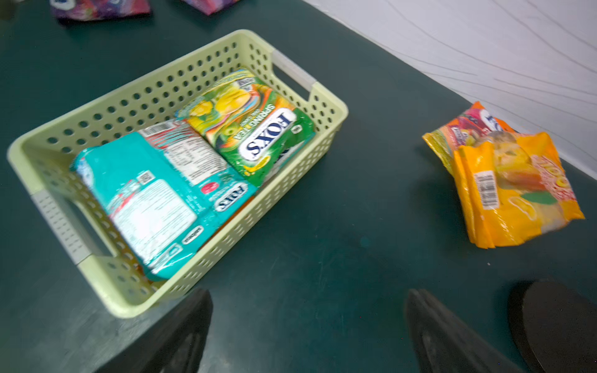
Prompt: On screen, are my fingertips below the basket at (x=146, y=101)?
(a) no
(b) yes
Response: b

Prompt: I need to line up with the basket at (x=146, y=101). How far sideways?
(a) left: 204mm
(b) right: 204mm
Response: a

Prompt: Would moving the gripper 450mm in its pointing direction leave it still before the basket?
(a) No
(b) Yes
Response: a

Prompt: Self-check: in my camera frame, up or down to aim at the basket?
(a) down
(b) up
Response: b

